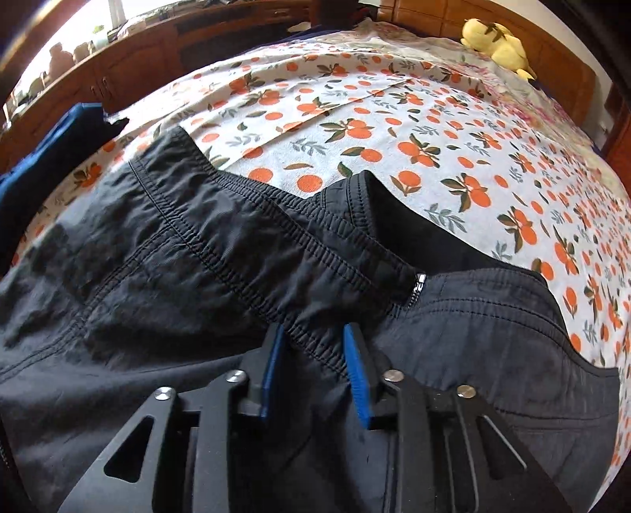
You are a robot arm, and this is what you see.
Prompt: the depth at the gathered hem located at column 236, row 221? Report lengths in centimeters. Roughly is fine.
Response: 13 cm

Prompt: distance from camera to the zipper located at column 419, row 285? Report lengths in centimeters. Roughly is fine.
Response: 13 cm

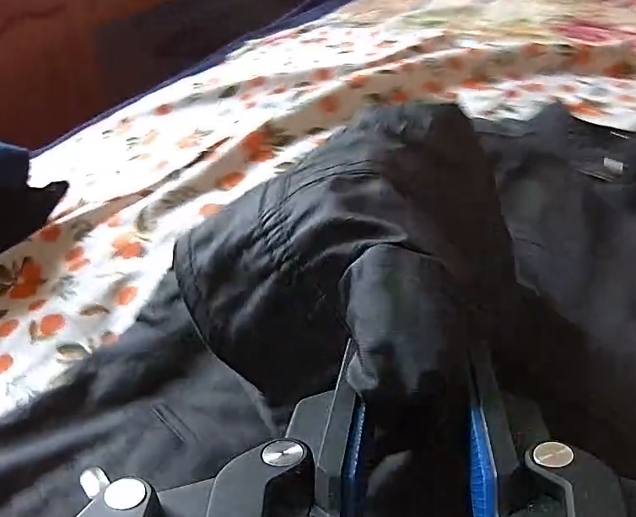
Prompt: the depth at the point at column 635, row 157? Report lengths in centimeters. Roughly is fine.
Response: 34 cm

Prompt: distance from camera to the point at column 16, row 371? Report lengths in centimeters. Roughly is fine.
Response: 29 cm

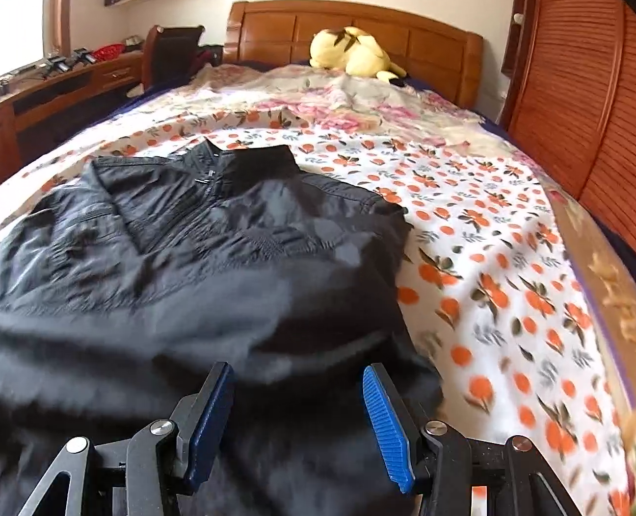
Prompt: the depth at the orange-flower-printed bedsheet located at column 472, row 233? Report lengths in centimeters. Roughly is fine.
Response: 36 cm

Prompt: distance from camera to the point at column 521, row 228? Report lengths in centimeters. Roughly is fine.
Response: 37 cm

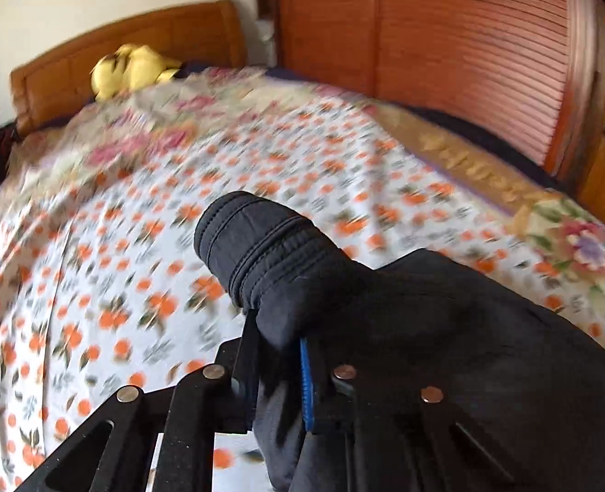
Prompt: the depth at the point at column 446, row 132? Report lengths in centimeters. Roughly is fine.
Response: 52 cm

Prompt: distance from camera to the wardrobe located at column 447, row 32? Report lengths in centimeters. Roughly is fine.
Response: 51 cm

